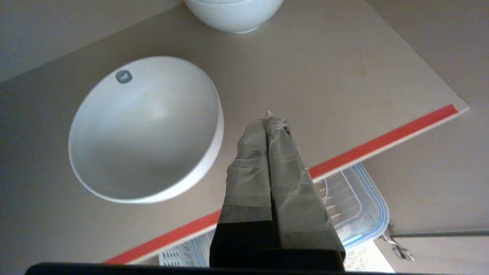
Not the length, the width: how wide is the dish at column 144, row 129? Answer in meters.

0.119

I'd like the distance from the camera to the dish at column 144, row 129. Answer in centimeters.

22.1

